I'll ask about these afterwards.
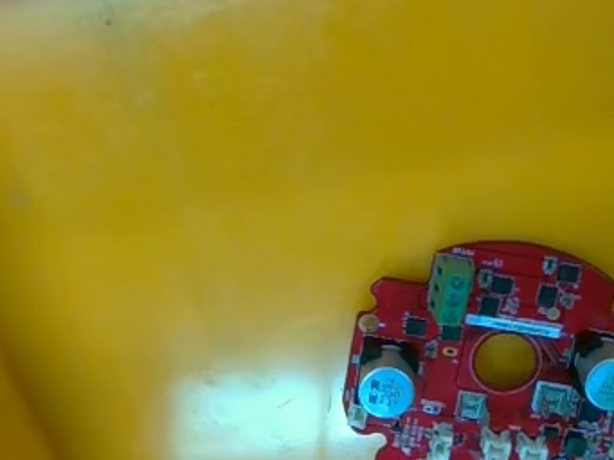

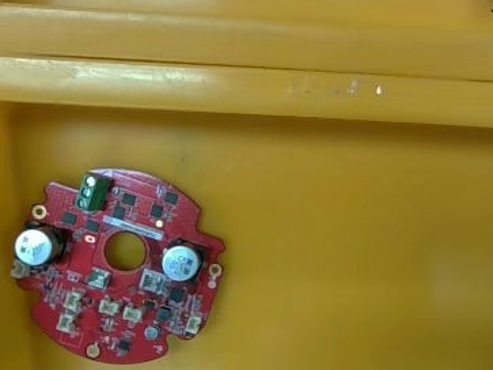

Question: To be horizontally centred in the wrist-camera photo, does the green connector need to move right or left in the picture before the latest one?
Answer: left

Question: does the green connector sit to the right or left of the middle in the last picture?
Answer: left

